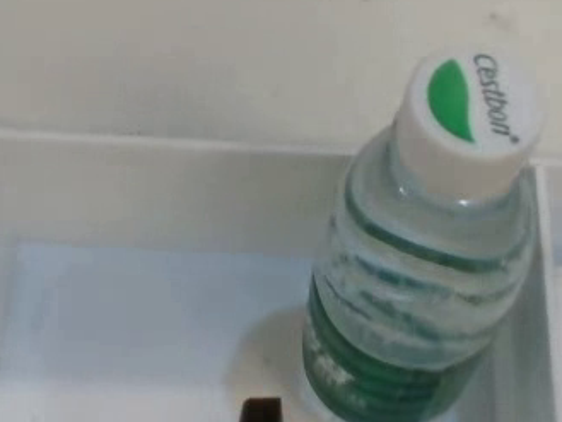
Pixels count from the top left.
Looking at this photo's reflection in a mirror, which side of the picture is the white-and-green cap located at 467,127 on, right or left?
left
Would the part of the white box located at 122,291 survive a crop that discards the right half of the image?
yes
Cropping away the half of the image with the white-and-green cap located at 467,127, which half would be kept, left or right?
left
